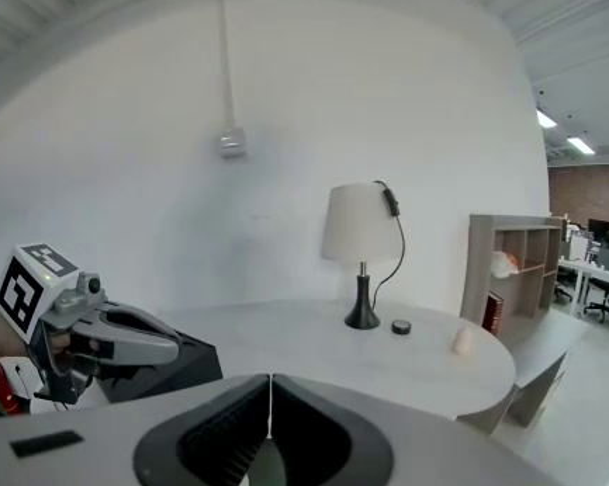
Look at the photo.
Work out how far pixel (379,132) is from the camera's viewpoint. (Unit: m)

Pixel (379,132) sits about 0.786 metres away.

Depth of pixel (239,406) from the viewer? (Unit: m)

Depth: 0.065 metres.

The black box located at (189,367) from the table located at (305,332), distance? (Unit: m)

It's about 0.320 metres.

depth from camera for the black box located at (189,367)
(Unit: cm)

28.9 centimetres or so.

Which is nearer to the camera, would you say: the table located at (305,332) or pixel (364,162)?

The table located at (305,332) is closer to the camera.

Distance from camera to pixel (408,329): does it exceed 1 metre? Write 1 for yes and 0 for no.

0

